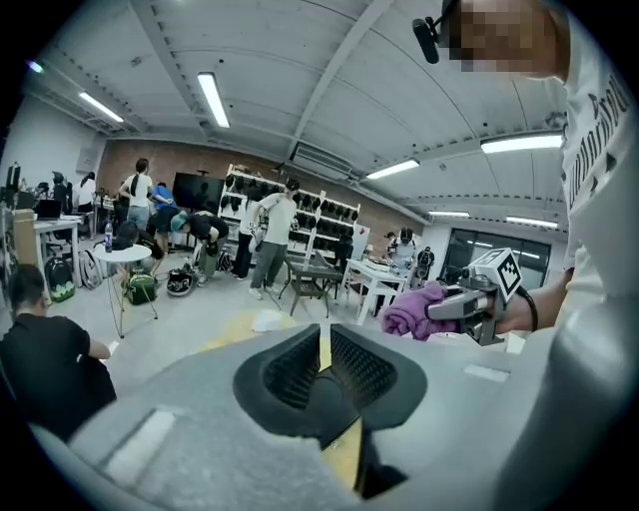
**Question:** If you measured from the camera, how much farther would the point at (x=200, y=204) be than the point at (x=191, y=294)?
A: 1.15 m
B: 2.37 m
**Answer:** A

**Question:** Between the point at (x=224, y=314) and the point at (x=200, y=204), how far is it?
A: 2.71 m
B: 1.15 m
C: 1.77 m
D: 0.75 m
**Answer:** A

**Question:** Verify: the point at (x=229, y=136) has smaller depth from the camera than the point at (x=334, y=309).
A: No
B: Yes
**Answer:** A

